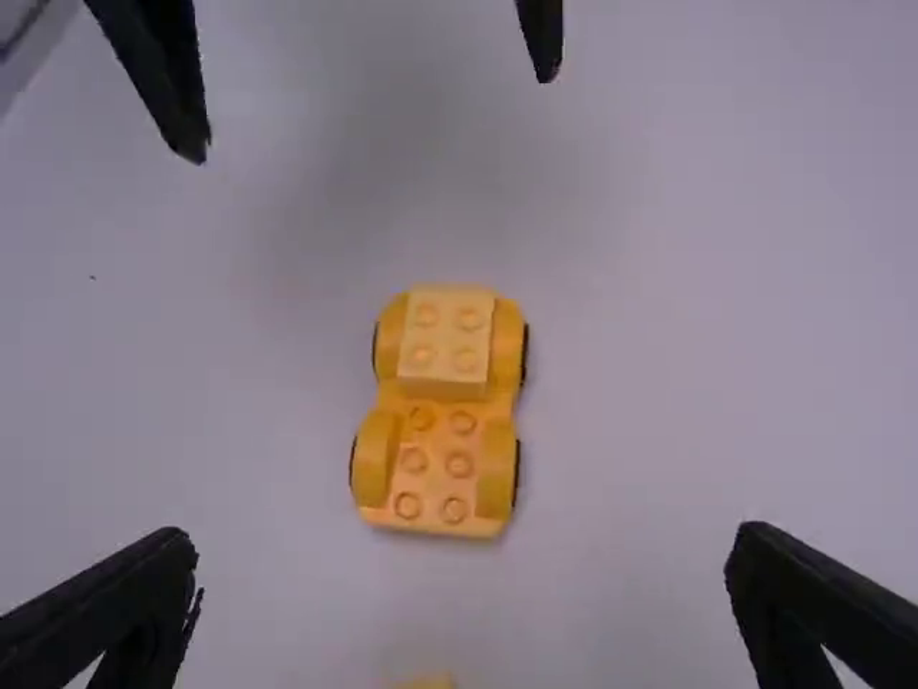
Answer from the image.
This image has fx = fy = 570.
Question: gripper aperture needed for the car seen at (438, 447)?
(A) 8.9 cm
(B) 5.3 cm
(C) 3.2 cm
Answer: (B)

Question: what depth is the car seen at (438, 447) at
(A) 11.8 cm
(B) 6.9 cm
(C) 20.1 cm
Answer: (C)

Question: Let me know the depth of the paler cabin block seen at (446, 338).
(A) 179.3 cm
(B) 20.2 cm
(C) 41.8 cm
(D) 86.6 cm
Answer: (B)

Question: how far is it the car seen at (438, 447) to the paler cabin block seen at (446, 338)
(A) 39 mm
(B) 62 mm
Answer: (A)

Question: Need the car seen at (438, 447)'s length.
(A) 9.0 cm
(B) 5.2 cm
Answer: (A)

